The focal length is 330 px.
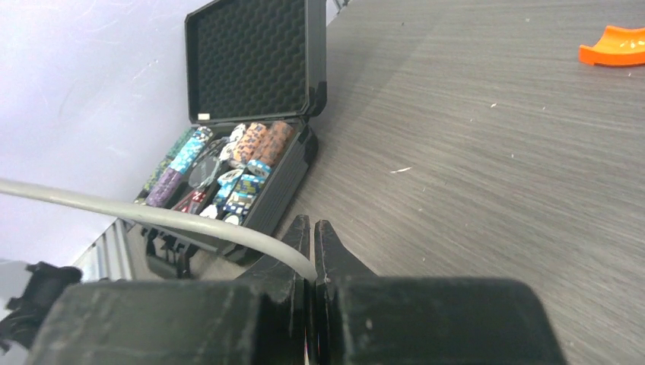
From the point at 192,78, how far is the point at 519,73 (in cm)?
56.5

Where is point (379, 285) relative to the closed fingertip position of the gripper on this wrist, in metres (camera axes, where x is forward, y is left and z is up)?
(-0.115, -0.009, 0.008)

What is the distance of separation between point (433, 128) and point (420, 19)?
0.26 metres

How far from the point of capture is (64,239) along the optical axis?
0.68m

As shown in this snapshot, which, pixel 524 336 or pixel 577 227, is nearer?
pixel 524 336

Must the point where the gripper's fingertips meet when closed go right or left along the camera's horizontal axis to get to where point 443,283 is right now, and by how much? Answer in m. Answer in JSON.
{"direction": "right", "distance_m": 0.016}

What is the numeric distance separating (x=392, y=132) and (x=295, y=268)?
14.14 inches

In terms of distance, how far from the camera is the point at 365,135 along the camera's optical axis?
448 mm

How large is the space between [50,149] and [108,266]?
24.4cm

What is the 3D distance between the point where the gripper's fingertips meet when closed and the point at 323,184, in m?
0.29

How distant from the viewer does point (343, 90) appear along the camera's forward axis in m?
0.54

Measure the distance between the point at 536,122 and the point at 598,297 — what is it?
0.17 m

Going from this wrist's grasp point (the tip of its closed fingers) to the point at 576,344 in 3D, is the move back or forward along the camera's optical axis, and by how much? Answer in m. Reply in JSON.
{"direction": "forward", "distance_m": 0.066}

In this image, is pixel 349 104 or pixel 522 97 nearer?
pixel 522 97

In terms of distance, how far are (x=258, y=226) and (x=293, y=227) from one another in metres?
0.28

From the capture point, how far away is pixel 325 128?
1.656ft

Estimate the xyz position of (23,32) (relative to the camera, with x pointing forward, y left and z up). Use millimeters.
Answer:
(529, 478, 250)

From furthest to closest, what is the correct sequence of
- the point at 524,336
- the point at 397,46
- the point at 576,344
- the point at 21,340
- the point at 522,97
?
1. the point at 397,46
2. the point at 21,340
3. the point at 522,97
4. the point at 576,344
5. the point at 524,336

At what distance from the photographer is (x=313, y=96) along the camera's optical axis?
1.483ft

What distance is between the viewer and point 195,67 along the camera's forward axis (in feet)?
2.14

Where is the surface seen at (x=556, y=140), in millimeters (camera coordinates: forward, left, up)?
(302, -220, 43)

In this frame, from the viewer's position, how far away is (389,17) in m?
0.60

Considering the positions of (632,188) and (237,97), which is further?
(237,97)

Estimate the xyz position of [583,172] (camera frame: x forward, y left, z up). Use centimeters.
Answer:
(27.4, -22.3, 1.2)

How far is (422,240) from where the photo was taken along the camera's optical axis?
316 mm

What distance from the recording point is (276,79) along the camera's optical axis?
1.678 ft

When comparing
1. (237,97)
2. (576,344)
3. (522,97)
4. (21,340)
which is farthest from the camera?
(237,97)
